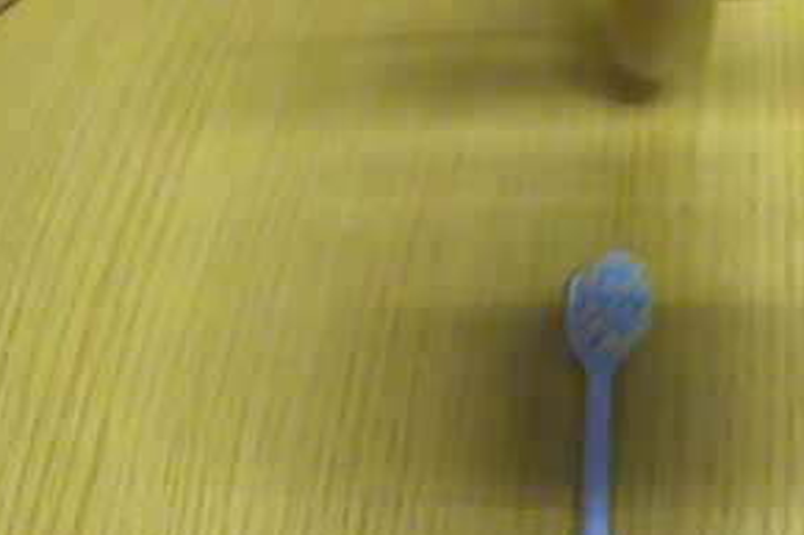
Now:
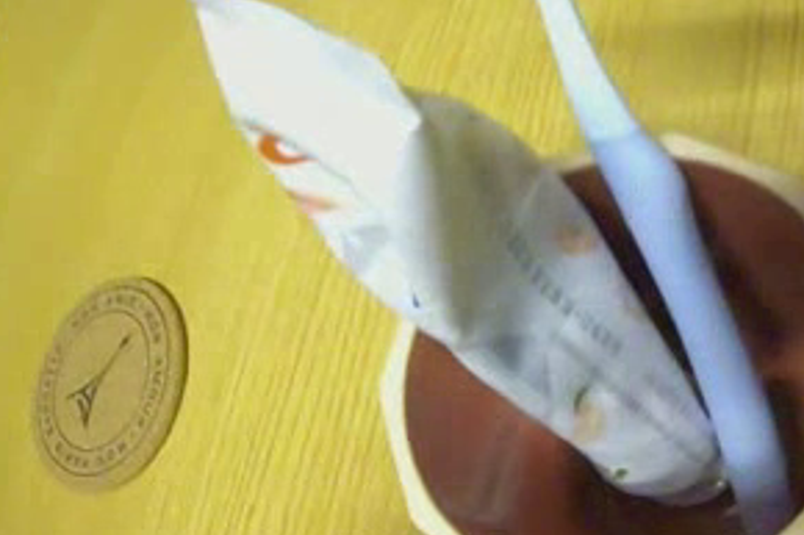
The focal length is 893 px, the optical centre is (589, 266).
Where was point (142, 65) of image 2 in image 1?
out of view
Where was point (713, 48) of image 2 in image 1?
out of view
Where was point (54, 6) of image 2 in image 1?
out of view
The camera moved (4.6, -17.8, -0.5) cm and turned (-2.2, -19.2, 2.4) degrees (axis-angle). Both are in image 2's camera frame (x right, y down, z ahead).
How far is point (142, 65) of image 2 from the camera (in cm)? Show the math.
Match in image 1: out of view, so can't triangulate
Depth by eye ≈ 38.8 cm
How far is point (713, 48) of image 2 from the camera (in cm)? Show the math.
Match in image 1: out of view, so can't triangulate
Depth by eye ≈ 26.8 cm
